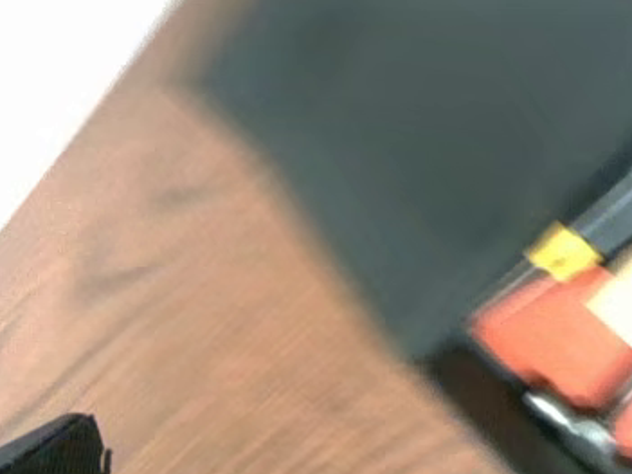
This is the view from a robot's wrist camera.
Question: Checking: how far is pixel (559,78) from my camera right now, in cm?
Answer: 29.7 centimetres

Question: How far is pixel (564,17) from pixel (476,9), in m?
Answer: 0.049 metres

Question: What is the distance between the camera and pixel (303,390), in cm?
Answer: 35.8 centimetres

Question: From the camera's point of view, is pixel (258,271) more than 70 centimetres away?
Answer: no

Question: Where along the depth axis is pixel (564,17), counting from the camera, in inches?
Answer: 11.7 inches

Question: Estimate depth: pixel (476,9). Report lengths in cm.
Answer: 32.1 centimetres

